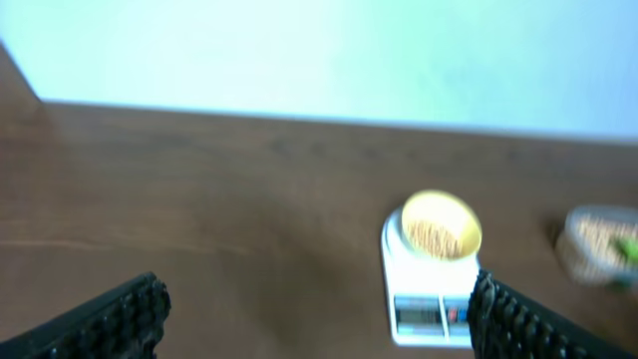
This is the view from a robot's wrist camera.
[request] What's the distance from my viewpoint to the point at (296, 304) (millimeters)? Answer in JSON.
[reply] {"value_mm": 460}
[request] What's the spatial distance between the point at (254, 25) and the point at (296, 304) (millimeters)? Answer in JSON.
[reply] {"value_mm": 481}
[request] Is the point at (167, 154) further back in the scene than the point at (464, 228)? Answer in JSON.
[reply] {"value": true}
